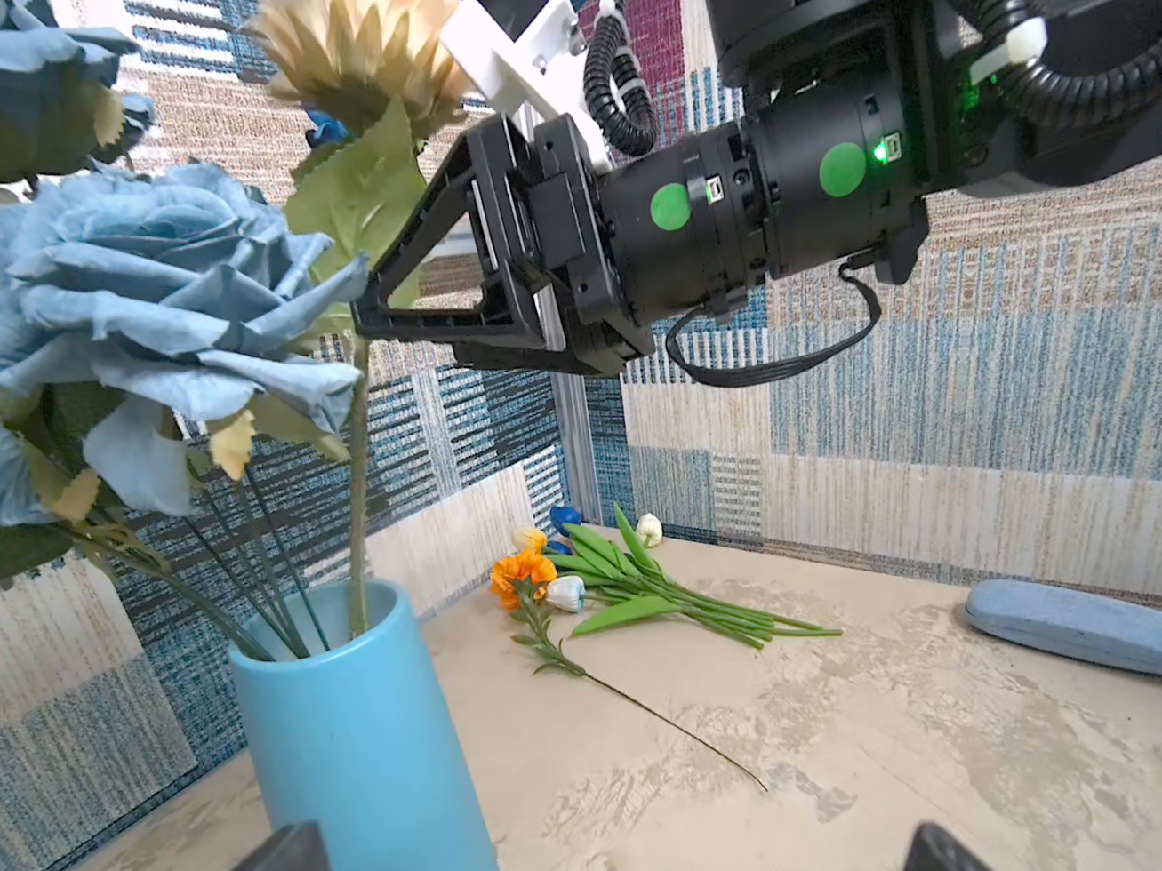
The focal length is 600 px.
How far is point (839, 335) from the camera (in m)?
0.650
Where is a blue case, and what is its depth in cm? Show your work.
Position in the image: (1089, 627)
Opposite edges: (1082, 659), (1097, 596)
Size in the image = √((1097 - 1082)² + (659 - 596)²) = 65 px
Physical size ≈ 5.4 cm
Distance = focal length · physical size / size in the image = 600 · 5.4 / 65 = 49.8 cm
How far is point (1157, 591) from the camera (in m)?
0.571
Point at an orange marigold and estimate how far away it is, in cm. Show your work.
Position in the image: (520, 568)
Opposite edges: (492, 591), (553, 565)
Size in the image = √((553 - 492)² + (591 - 565)²) = 66 px
Physical size ≈ 7.3 cm
Distance = focal length · physical size / size in the image = 600 · 7.3 / 66 = 66.4 cm
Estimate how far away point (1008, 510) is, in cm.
61.9
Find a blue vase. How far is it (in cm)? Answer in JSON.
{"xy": [348, 723], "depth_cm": 23.9}
